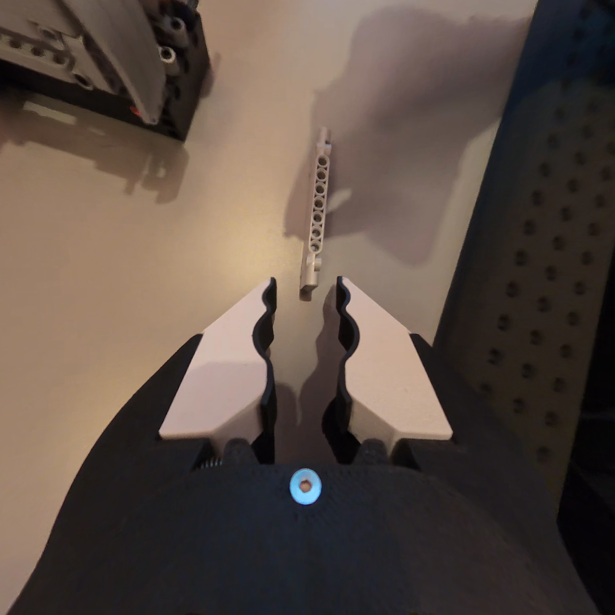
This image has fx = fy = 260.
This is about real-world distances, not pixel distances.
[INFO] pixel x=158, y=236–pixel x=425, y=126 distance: 202 mm
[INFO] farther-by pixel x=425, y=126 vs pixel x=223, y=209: 30 mm
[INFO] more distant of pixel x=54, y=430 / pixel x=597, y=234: Pixel x=597, y=234
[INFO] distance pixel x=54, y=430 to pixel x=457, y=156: 310 mm
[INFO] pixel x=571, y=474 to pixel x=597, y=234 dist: 165 mm
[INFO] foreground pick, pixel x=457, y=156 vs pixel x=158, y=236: Pixel x=158, y=236
